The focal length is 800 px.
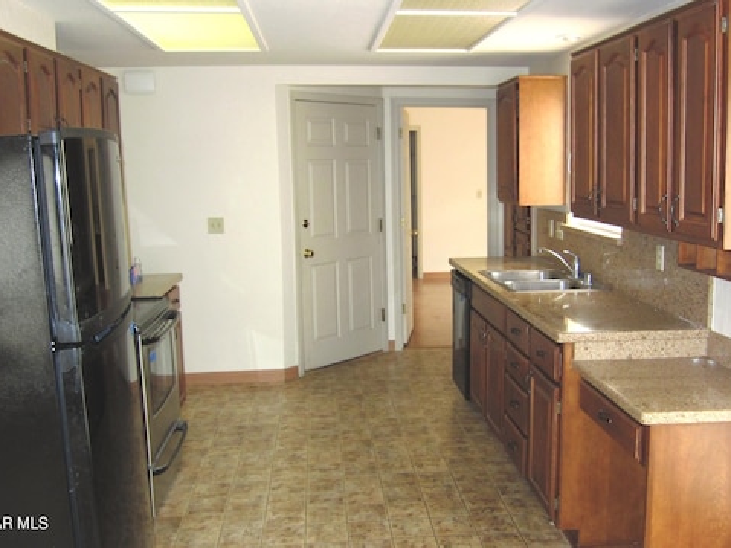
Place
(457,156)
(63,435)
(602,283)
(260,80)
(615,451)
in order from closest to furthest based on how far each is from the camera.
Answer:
(63,435) < (615,451) < (602,283) < (260,80) < (457,156)

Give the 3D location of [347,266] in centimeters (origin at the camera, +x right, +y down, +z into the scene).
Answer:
(-14, -6, 605)

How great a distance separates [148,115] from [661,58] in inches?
146

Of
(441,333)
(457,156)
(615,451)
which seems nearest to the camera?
(615,451)

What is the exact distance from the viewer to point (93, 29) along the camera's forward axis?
397 cm

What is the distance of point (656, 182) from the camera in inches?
106

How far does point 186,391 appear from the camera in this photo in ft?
18.0

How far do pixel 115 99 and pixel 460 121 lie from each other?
603 centimetres

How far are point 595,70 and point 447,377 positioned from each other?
112 inches

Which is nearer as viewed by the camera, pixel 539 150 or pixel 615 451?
pixel 615 451

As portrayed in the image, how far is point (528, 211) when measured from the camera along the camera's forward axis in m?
5.48

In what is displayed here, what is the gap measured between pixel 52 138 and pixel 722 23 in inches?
73.3

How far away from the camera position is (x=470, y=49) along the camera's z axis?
182 inches

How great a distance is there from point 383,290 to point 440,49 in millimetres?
2289

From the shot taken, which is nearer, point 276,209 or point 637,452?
point 637,452

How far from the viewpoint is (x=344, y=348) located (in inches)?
240

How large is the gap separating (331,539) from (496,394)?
1245 mm

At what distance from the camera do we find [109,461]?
7.82ft

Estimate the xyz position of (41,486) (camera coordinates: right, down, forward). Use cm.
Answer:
(-88, 58, 223)

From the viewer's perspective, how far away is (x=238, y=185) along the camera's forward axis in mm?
5504

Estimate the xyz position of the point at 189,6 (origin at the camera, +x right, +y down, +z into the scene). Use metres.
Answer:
(-0.75, -1.15, 3.49)

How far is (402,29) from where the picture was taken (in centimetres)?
398

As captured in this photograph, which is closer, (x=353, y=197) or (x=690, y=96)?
(x=690, y=96)
